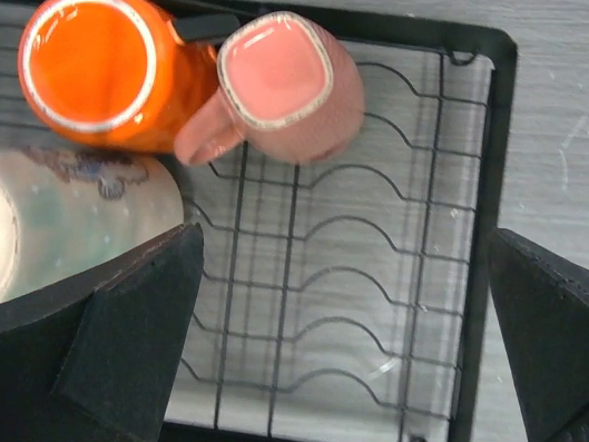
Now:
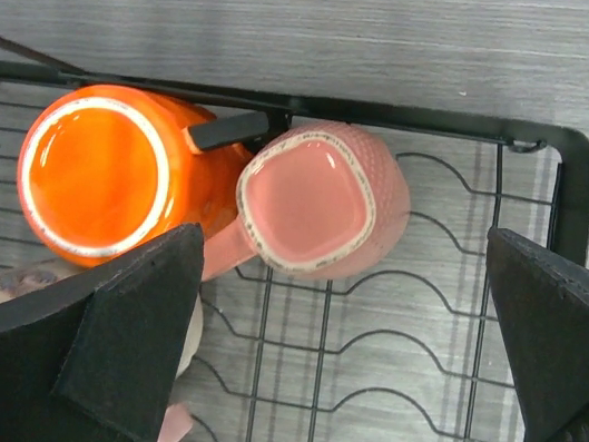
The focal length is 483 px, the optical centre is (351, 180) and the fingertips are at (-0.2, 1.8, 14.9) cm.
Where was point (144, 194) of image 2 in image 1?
[134, 78]
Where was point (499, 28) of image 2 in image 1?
out of view
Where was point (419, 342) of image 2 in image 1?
[374, 225]
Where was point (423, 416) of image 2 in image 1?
[380, 292]
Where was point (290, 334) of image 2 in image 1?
[261, 231]
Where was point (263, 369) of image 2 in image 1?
[237, 263]
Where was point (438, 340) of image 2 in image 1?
[391, 227]
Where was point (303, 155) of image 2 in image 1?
[274, 31]
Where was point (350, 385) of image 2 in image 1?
[315, 271]
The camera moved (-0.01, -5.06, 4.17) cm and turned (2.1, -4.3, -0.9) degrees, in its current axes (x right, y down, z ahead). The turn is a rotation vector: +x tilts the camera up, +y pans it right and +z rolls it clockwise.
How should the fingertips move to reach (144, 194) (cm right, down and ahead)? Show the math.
Same point in image 1: (134, 78)
Lens distortion: small
Corrected for the turn = (134, 78) rotated by (-2.1, 4.3, 0.9) degrees = (179, 96)
Disparity in y = 96 − 194 = -98 px
Pixels from centre = 96 − 180 = -84 px
Depth = (focal length × move down − pixels from centre × move ahead) ÷ disparity = (483 × (-5.06) − (-84) × 4.17) ÷ (-98) = (-2443.98 − (-350.28)) ÷ (-98) = -2093.7 ÷ (-98) = 21.4 cm
Right of the camera = (x − centre x) × depth ÷ focal length = (144 − 351) × 21.4 ÷ 483 = -9.2 cm
Down from the camera = (y − centre y) × depth ÷ focal length = (194 − 180) × 21.4 ÷ 483 = 0.6 cm
Offset = (right, down, depth) − fingertips = (-9.2, 0.6, 21.4) − (-0.2, 1.8, 14.9) = (-9.0, -1.2, 6.5) cm
Between the fingers? no
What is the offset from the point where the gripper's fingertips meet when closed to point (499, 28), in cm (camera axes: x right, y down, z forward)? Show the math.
Same point in image 1: out of view, so can't triangulate
Depth by eye ≈ 30.1 cm
Right of the camera = (x − centre x) × depth ÷ focal length = (499 − 351) × 30.1 ÷ 483 = 9.2 cm
Down from the camera = (y − centre y) × depth ÷ focal length = (28 − 180) × 30.1 ÷ 483 = -9.5 cm
Offset = (right, down, depth) − fingertips = (9.2, -9.5, 30.1) − (-0.2, 1.8, 14.9) = (9.4, -11.3, 15.2) cm
Between the fingers? no
